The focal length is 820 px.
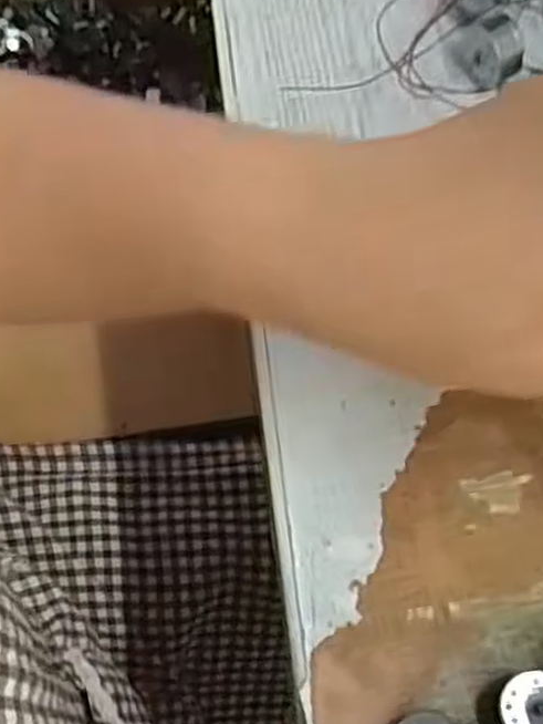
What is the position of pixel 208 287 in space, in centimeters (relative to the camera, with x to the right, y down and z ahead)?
(-1.7, -1.8, 22.3)

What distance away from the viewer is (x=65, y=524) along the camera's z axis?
1.517 feet

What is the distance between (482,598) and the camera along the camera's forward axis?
0.269m

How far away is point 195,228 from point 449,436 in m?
0.131

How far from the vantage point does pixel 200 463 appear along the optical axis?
0.481 m

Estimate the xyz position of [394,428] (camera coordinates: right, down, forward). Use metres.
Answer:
(0.044, 0.026, 0.295)

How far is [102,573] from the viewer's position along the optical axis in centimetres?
45.3

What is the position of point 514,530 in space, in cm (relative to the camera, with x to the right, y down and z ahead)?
(8.5, 6.0, 28.0)

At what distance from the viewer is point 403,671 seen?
257 mm

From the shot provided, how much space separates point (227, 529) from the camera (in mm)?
465

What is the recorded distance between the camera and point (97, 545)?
18.07 inches

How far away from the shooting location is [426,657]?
0.259 metres

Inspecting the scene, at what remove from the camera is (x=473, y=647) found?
0.261m
